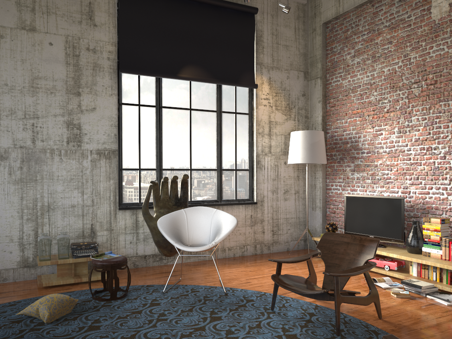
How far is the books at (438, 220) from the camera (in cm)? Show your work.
Endpoints: (423, 219), (449, 221)
Actual span ≈ 36.0 cm
Span in the image = √((449 - 423)² + (221 - 219)²) = 26 px
Focal length ≈ 390 px
Depth = focal length · actual span / span in the image = 390 · 36.0 / 26 = 540.0 cm
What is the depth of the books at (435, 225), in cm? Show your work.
Endpoints: (422, 224), (449, 225)
Actual span ≈ 35.8 cm
Span in the image = √((449 - 422)² + (225 - 224)²) = 27 px
Depth = focal length · actual span / span in the image = 390 · 35.8 / 27 = 517.1 cm
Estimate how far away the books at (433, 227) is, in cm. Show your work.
Endpoints: (422, 226), (448, 227)
Actual span ≈ 35.5 cm
Span in the image = √((448 - 422)² + (227 - 226)²) = 26 px
Depth = focal length · actual span / span in the image = 390 · 35.5 / 26 = 532.5 cm
